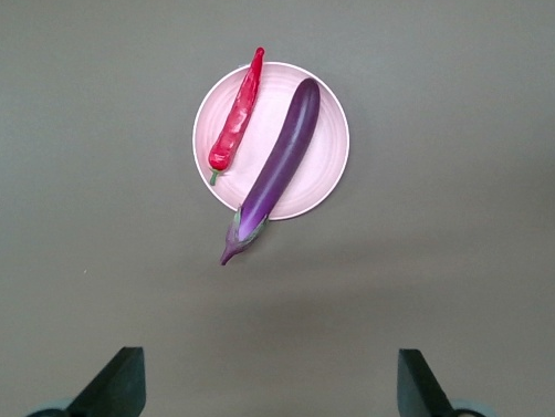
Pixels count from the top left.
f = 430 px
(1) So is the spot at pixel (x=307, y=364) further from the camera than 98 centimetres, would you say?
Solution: no
